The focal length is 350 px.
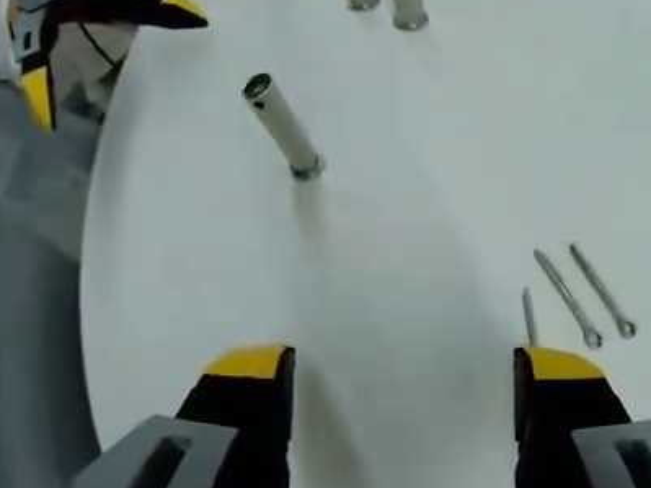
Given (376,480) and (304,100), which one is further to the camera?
(304,100)

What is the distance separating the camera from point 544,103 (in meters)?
0.150

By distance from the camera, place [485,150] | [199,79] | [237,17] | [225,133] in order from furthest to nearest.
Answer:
[237,17], [199,79], [225,133], [485,150]

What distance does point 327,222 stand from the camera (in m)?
0.167

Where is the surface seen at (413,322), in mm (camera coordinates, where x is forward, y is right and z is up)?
(139, 36, -33)

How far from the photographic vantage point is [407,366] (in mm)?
134

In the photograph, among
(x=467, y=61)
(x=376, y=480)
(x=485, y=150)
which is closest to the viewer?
(x=376, y=480)

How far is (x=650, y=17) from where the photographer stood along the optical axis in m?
0.140

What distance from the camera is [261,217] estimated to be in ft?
0.588

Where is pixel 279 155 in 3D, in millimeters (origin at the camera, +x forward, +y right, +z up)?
(189, -27, 49)

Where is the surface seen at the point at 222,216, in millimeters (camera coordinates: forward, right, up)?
(188, -58, 14)

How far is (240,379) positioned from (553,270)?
0.422 feet

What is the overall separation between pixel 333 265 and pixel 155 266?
0.113m

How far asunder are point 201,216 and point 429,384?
14.9 cm

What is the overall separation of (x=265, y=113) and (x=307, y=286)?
0.078m

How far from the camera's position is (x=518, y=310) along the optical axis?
126 mm

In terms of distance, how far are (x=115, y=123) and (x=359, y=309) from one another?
0.282 m

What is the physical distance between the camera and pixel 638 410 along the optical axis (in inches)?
3.57

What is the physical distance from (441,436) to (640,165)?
167 millimetres

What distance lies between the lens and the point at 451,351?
13.0cm

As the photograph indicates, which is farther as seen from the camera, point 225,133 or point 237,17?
point 237,17

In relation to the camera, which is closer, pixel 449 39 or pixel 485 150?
pixel 485 150

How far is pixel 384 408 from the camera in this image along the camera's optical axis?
0.131 meters
